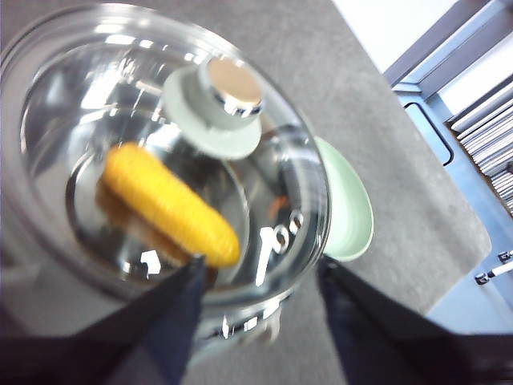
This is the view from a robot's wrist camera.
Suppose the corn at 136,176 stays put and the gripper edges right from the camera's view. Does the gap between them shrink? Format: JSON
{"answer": "no"}
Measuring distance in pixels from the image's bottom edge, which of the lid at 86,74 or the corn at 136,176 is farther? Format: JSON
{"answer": "the lid"}
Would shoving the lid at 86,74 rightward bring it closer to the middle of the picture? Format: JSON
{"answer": "yes"}
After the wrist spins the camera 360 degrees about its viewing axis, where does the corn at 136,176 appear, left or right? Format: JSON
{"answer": "left"}
